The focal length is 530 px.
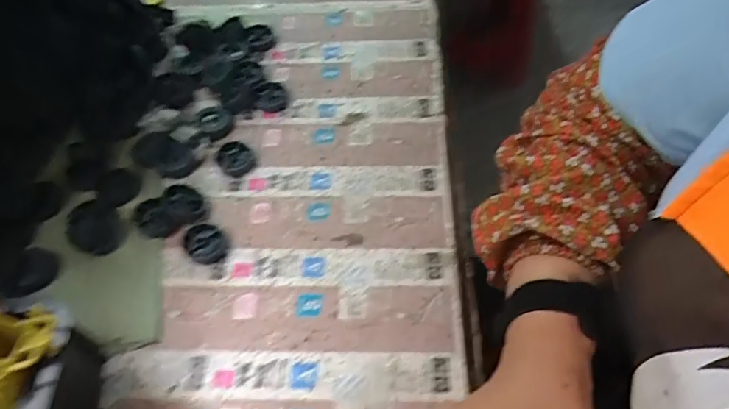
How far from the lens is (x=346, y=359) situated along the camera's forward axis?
0.42 m

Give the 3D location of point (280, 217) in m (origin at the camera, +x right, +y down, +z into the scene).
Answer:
(-0.079, 0.012, 0.493)

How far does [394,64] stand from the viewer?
578mm

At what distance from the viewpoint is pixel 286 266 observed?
465 mm

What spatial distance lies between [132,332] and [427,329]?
0.787ft

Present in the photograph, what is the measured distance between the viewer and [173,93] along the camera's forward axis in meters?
0.56

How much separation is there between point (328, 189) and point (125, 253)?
19.3 cm

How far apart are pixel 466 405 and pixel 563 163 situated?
16.7 cm

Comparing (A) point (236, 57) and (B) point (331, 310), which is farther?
(A) point (236, 57)

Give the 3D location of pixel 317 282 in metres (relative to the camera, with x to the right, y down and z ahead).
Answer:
(-0.041, 0.067, 0.456)

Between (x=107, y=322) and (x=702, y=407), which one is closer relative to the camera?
(x=702, y=407)

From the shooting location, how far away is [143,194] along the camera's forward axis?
0.50 m

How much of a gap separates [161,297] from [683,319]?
0.38 metres

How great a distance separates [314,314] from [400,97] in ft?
0.82

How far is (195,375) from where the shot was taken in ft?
1.36

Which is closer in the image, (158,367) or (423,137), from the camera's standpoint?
(158,367)

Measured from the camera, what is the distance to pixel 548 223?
319mm

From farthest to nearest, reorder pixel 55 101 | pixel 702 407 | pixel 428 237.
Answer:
pixel 55 101
pixel 428 237
pixel 702 407

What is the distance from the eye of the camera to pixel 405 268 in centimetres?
46.0

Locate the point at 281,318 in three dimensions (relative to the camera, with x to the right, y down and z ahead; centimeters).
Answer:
(-6.9, 9.5, 43.9)

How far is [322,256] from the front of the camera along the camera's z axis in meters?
0.47

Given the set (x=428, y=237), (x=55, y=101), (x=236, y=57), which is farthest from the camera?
(x=236, y=57)

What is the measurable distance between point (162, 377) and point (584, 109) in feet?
1.22
